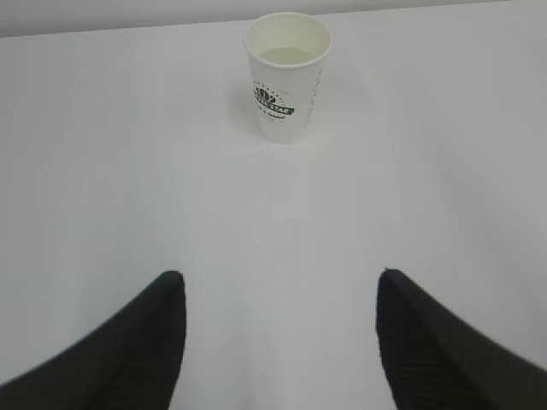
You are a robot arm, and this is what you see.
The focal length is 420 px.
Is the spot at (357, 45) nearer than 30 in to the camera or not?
yes
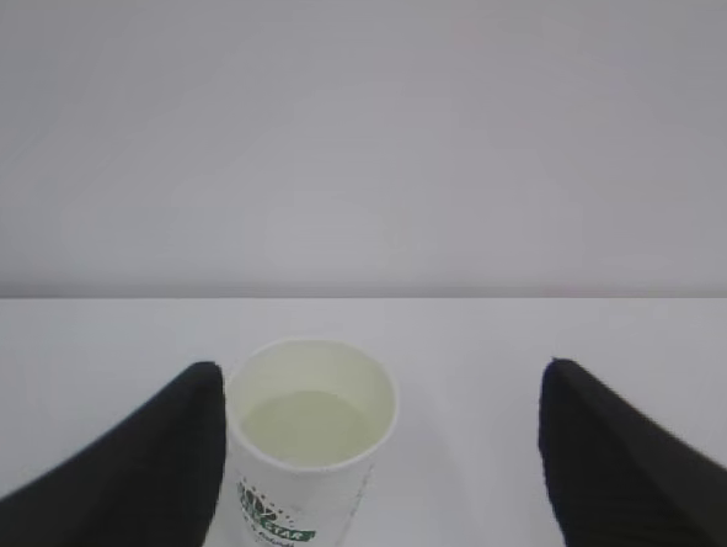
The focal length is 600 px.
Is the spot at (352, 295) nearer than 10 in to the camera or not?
no
